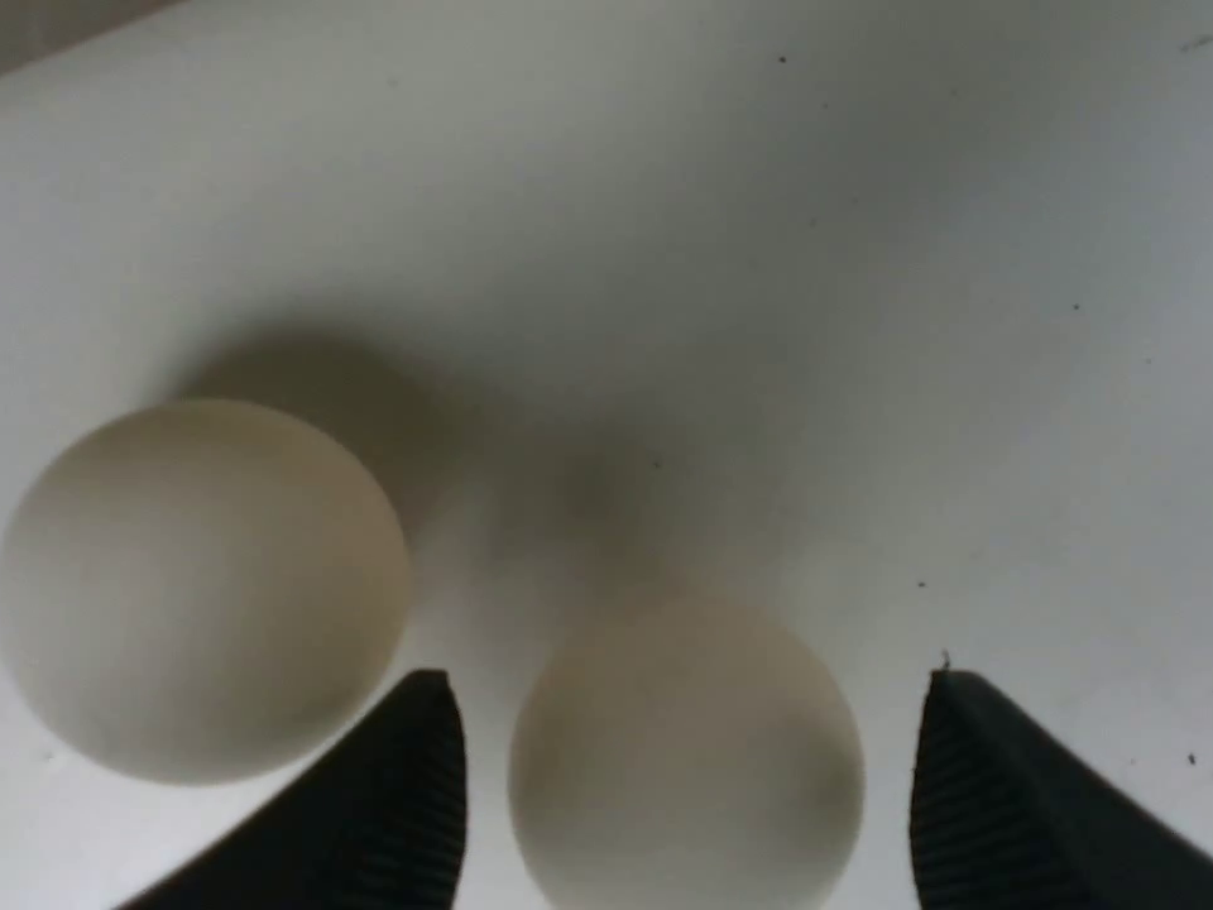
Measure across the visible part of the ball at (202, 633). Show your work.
True span ≈ 3.7 cm
Opposite edges: (202, 401), (202, 782)
Span in the image = 782 - 401 = 381 px
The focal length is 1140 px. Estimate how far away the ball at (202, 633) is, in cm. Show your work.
Distance = focal length · true span / span in the image = 1140 · 3.7 / 381 = 11.1 cm
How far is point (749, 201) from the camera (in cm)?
14.7
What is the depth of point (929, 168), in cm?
15.0
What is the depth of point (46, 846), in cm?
13.7
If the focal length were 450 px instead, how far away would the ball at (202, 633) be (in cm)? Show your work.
Distance = focal length · true span / span in the image = 450 · 3.7 / 381 = 4.4 cm
